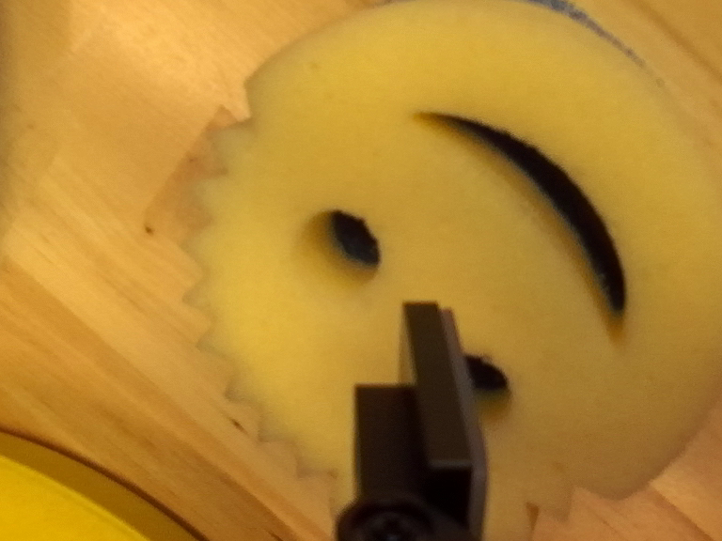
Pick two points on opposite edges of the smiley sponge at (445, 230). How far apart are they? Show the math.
Real size ≈ 9.3 cm
Edge pixels: (338, 22), (578, 487)
Apparent size = sqrt((578 - 338)^2 + (487 - 22)^2) = 523 px
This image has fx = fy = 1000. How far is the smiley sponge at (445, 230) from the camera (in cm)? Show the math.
Distance = focal length * real size / apparent size = 1000 * 9.3 / 523 = 17.8 cm
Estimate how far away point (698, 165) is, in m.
0.157
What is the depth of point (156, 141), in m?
0.227
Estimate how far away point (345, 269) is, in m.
0.188
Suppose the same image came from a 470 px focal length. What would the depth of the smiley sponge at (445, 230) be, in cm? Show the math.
Distance = focal length * real size / apparent size = 470 * 9.3 / 523 = 8.4 cm
